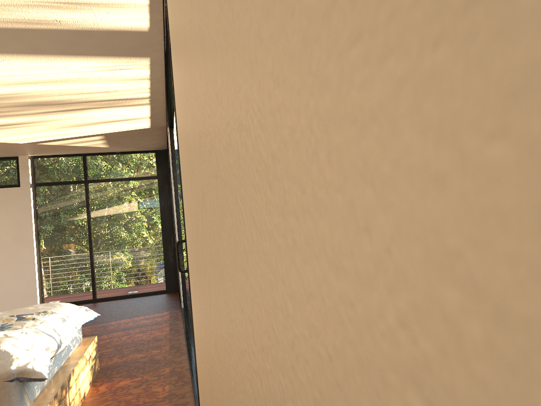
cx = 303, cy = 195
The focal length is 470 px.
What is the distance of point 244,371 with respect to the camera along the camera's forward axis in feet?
1.18

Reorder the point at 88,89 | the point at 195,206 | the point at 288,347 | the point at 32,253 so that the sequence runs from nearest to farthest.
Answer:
the point at 288,347 < the point at 195,206 < the point at 88,89 < the point at 32,253

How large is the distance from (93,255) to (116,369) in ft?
14.9

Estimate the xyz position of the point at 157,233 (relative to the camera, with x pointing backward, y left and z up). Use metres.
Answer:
(-8.06, 2.51, -0.65)

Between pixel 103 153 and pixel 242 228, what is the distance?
328 inches

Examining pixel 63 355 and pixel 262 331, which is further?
pixel 63 355

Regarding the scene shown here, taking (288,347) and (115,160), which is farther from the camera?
(115,160)

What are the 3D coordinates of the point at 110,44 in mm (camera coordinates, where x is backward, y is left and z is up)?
(-3357, 1386, 1087)

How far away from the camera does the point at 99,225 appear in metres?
7.81

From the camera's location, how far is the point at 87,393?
3.19m

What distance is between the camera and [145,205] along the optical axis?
8037 millimetres

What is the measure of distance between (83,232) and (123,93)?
4061mm

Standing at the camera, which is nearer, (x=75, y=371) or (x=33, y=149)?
(x=75, y=371)

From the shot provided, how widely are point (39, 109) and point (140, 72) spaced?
1.15 metres

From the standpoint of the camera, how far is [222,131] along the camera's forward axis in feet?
1.24

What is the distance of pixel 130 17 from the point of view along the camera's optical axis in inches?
119

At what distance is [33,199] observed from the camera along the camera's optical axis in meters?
7.57

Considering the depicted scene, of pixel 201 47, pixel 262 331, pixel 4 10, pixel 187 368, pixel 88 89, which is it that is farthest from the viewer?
pixel 88 89

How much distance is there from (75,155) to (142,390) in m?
5.73

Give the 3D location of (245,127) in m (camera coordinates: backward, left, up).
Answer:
(-0.27, 0.03, 0.04)

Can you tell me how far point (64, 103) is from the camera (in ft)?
14.4

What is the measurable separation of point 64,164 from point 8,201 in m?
1.00

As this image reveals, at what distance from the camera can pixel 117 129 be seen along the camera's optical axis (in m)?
5.90
